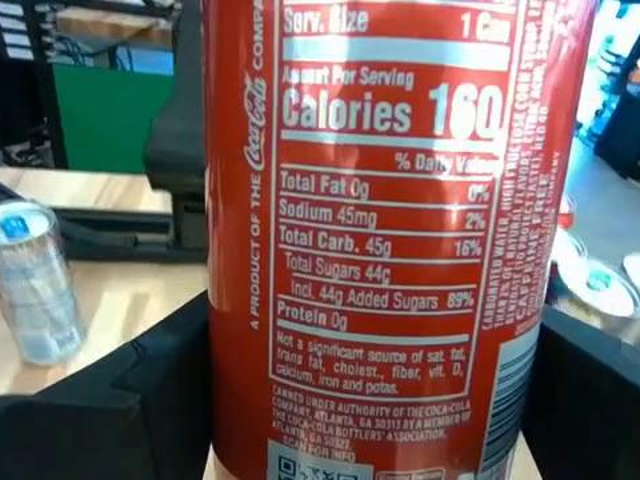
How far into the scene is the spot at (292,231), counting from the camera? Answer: 6.2 cm
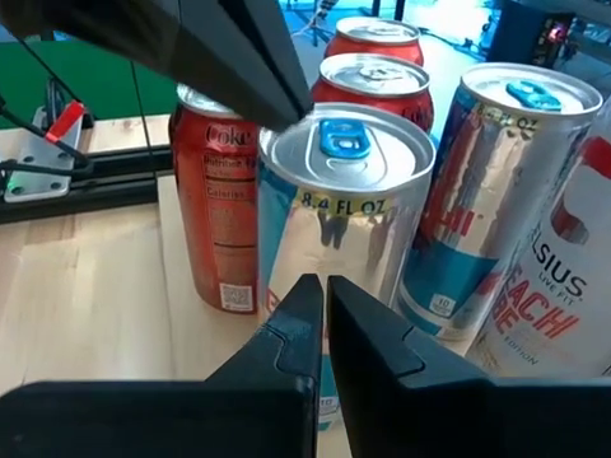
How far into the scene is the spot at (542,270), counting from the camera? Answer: 14.0 cm
